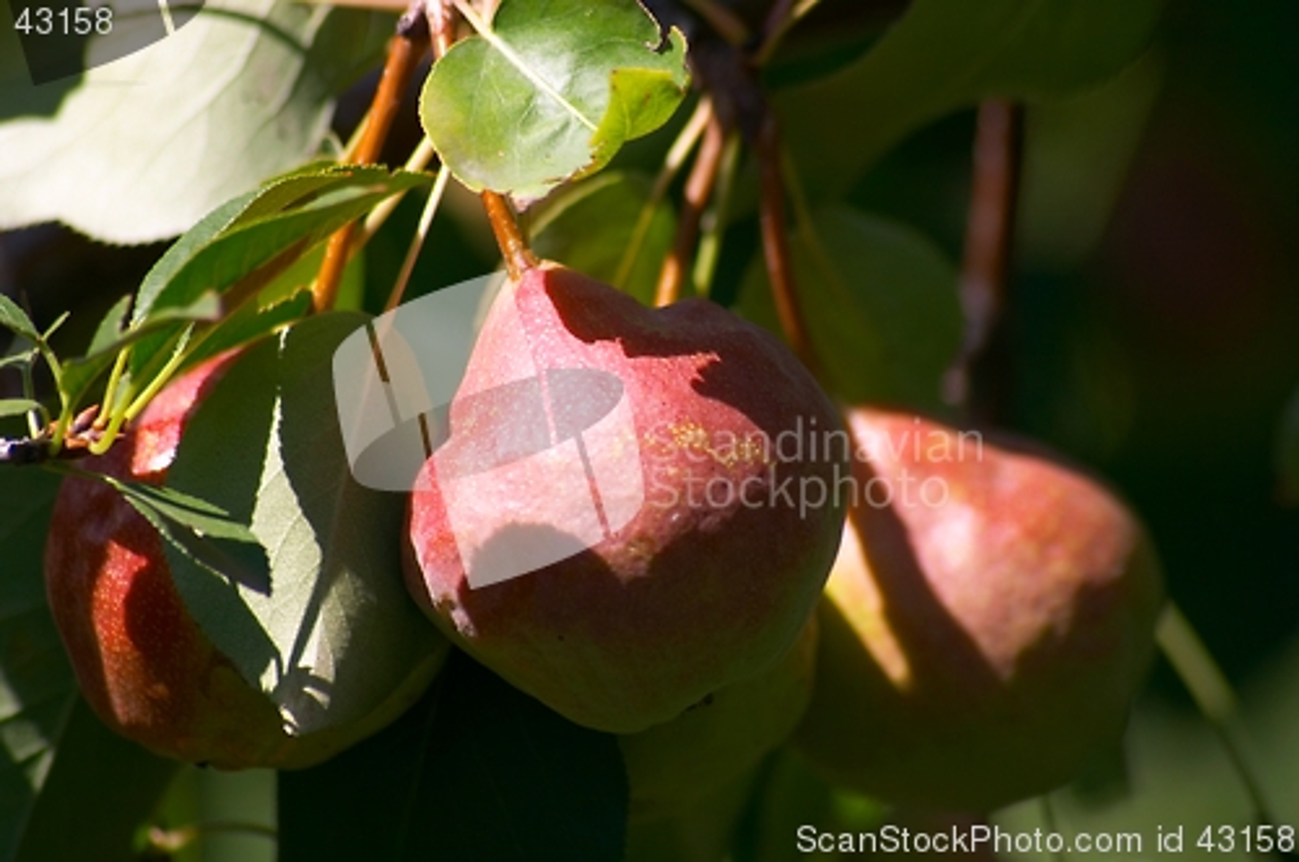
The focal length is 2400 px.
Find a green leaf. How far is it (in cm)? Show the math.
Position in the image: (302, 536)
Edges: (255, 349), (344, 723)
Apparent span = √((344 − 255)² + (723 − 349)²) = 384 px
Physical span ≈ 5.7 cm
Distance from the camera = focal length × physical span ÷ apparent span = 2400 × 5.7 ÷ 384 = 35.6 cm
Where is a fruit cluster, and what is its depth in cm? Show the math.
Position in the image: (679, 598)
Edges: (48, 559), (1154, 598)
Apparent span = √((1154 − 48)² + (598 − 559)²) = 1107 px
Physical span ≈ 17.1 cm
Distance from the camera = focal length × physical span ÷ apparent span = 2400 × 17.1 ÷ 1107 = 37.1 cm
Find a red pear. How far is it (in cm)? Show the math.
Position in the image: (627, 502)
Edges: (606, 725), (643, 310)
Apparent span = √((643 − 606)² + (725 − 310)²) = 417 px
Physical span ≈ 6.1 cm
Distance from the camera = focal length × physical span ÷ apparent span = 2400 × 6.1 ÷ 417 = 35.1 cm
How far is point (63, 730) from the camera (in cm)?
42.7
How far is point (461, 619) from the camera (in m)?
0.353
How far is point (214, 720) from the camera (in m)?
0.369
